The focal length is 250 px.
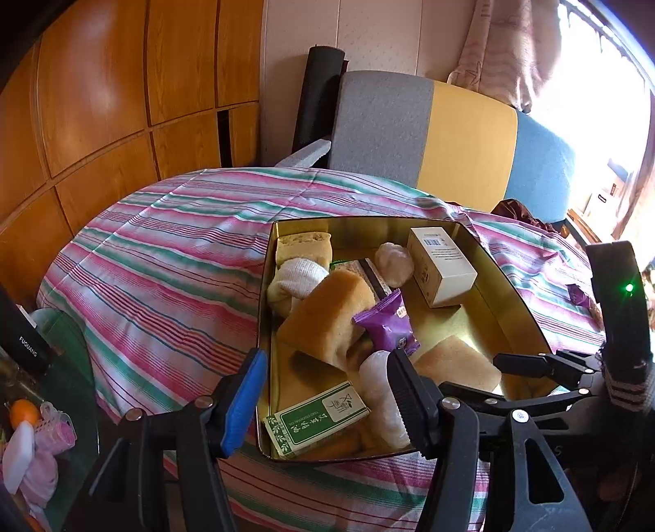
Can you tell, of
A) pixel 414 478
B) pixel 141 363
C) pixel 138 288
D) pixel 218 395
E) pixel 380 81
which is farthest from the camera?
pixel 380 81

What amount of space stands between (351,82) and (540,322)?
3.456 feet

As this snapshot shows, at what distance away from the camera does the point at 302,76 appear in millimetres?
947

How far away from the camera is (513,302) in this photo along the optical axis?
0.24 m

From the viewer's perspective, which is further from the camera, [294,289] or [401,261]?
[401,261]

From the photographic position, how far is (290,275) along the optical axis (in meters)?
0.25

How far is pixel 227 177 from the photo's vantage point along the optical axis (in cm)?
54.5

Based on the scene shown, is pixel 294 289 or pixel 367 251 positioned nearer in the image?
pixel 294 289

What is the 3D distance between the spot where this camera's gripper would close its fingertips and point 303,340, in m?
0.06

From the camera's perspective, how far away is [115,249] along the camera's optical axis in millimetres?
340

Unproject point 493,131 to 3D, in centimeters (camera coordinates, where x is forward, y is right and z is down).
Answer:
(68.7, 66.6, -61.7)

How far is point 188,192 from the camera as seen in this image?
1.643 feet

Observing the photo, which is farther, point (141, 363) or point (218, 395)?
point (141, 363)

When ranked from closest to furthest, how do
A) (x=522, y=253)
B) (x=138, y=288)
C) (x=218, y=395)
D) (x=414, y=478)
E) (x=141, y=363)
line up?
1. (x=218, y=395)
2. (x=414, y=478)
3. (x=141, y=363)
4. (x=138, y=288)
5. (x=522, y=253)

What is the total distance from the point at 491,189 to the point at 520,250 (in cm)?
58.8

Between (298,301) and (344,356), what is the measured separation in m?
0.06

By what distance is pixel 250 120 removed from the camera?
1058mm

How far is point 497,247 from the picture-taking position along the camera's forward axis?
1.331ft

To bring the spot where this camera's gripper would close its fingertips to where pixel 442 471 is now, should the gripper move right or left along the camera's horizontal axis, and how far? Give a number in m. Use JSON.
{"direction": "right", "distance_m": 0.030}

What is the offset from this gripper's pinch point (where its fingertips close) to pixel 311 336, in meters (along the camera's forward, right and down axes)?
(0.057, -0.011, 0.003)

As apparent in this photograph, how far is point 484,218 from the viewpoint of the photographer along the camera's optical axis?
0.48 meters

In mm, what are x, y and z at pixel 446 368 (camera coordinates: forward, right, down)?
(178, 97, 65)

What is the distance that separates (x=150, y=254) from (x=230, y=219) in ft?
0.50

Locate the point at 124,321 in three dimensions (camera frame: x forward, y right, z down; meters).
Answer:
(0.239, -0.252, 0.043)

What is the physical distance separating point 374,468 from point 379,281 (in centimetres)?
19.4

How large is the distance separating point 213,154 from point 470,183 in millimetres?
1100

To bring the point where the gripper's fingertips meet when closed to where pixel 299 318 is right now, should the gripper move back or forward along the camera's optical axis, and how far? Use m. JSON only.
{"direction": "forward", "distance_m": 0.074}
